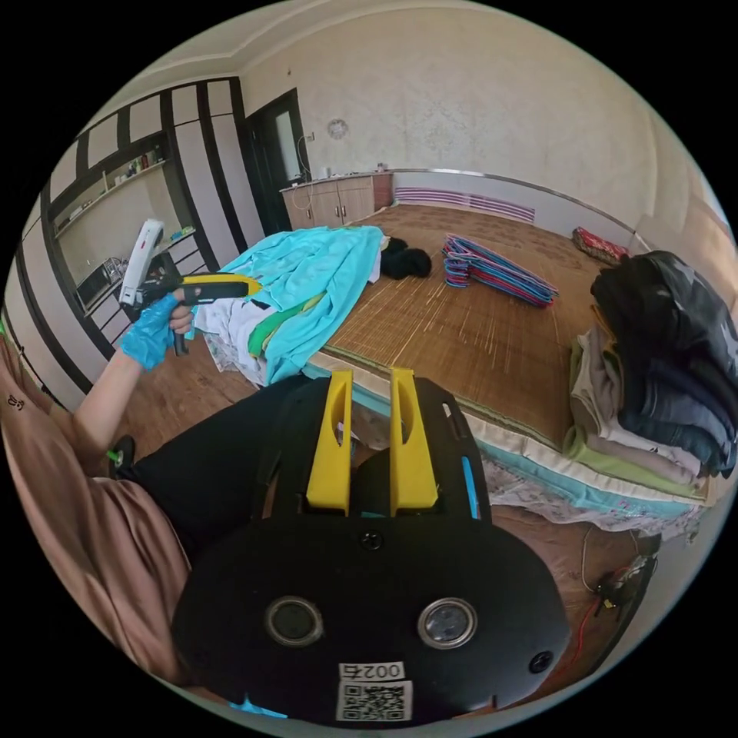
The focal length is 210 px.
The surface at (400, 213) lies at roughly 153.7cm from the camera.
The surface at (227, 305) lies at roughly 59.0cm from the camera.
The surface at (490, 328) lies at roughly 50.9cm from the camera.
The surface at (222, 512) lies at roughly 22.6cm from the camera.
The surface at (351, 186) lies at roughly 162.4cm from the camera.
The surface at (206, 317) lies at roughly 65.2cm from the camera.
